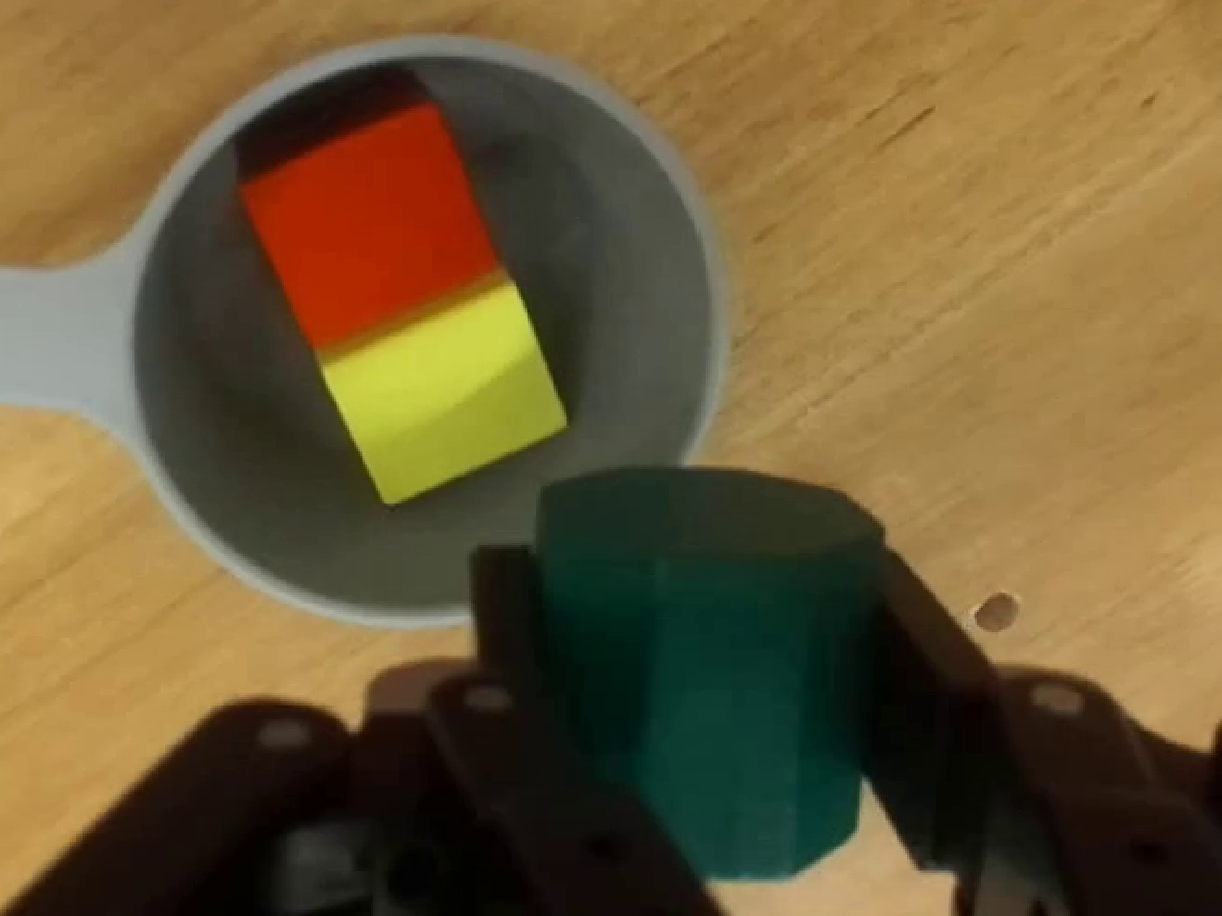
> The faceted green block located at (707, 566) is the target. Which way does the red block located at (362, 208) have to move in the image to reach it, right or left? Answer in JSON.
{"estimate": "right"}
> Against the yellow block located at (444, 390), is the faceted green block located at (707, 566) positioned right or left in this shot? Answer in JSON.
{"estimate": "right"}
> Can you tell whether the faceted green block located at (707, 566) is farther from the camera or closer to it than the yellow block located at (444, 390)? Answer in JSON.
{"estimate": "closer"}
